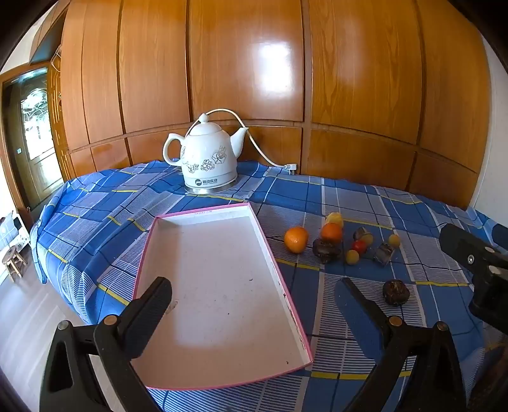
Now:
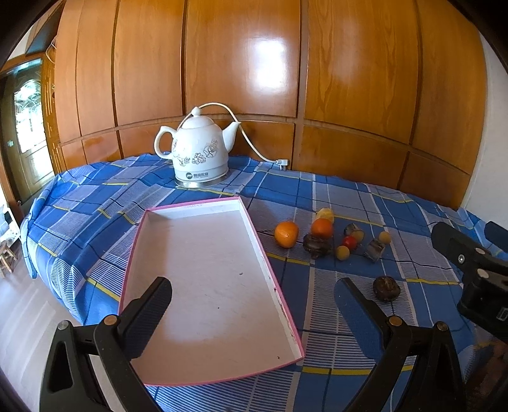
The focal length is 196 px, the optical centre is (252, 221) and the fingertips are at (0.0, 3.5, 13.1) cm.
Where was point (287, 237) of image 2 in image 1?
[297, 242]
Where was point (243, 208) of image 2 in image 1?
[253, 214]
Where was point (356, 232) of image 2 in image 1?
[365, 236]
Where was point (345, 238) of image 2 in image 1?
[354, 242]
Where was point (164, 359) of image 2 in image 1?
[171, 363]
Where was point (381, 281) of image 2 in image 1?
[390, 285]
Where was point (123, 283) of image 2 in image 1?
[134, 289]
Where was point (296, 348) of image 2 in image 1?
[304, 353]
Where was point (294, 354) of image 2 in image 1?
[302, 359]
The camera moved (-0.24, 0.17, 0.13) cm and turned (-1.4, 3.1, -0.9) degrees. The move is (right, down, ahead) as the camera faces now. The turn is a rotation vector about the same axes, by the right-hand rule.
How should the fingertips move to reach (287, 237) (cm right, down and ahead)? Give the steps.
In image 1: (297, 242)
Lens distortion: small
Without the rotation = (297, 242) rotated by (1.4, -3.1, 0.9) degrees = (286, 238)
Parallax in x = 286 - 287 = -1 px, too small to triangulate
Depth ≈ 29.1 cm
Right of the camera = (x - centre x) * depth / focal length = (287 - 252) * 29.1 / 196 = 5.2 cm
Down from the camera = (y - centre y) * depth / focal length = (237 - 221) * 29.1 / 196 = 2.4 cm
From the fingertips = (right, down, depth) - fingertips = (5.2, 2.4, 29.1) - (0.0, 3.5, 13.1) = (5.2, -1.1, 16.0) cm
If I closed now, would that point be between the fingertips? no
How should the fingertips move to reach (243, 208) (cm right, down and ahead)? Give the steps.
In image 1: (253, 214)
Lens distortion: small
Without the rotation = (253, 214) rotated by (1.4, -3.1, 0.9) degrees = (243, 209)
Parallax in y = 209 - 208 = 1 px, too small to triangulate
Depth ≈ 34.0 cm
Right of the camera = (x - centre x) * depth / focal length = (243 - 252) * 34.0 / 196 = -1.6 cm
Down from the camera = (y - centre y) * depth / focal length = (208 - 221) * 34.0 / 196 = -2.3 cm
From the fingertips = (right, down, depth) - fingertips = (-1.6, -2.3, 34.0) - (0.0, 3.5, 13.1) = (-1.6, -5.8, 20.9) cm
If I closed now, would that point be between the fingertips? no
